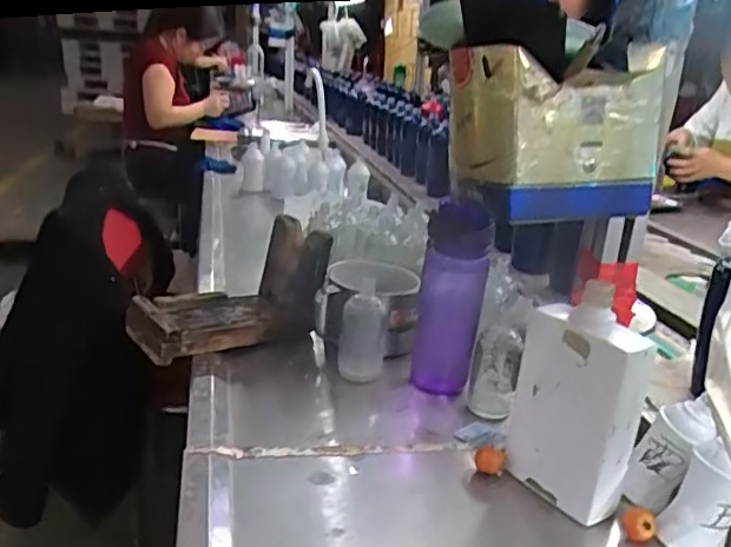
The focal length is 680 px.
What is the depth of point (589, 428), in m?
0.595
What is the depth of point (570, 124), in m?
0.544
